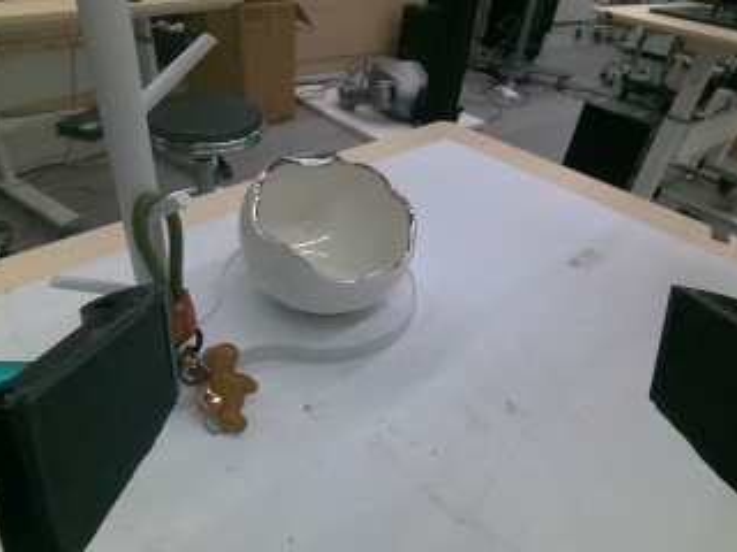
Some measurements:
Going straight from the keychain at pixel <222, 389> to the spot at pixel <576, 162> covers 89.0 inches.
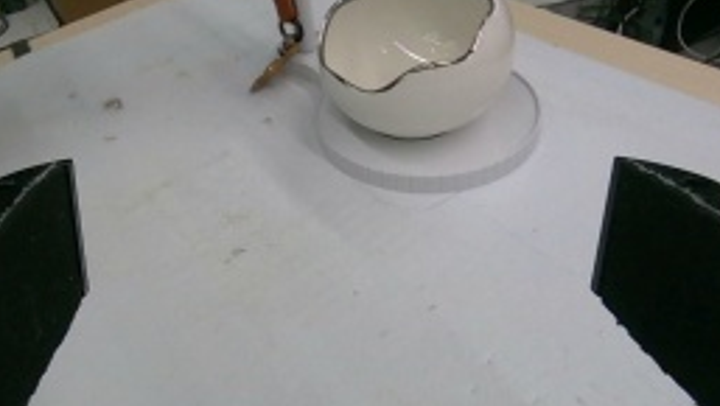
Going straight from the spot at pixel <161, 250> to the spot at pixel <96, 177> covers 4.3 inches.
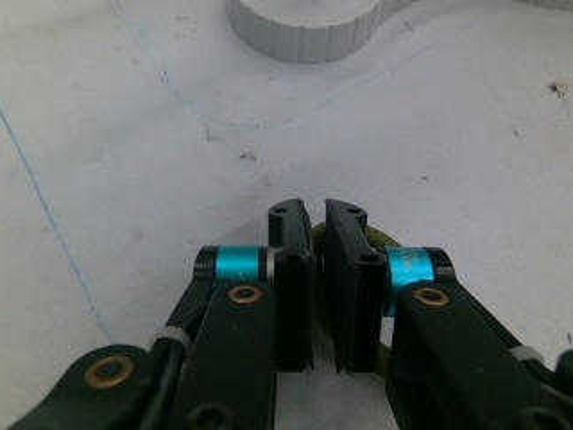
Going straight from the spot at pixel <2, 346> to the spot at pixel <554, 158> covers 7.0 inches.
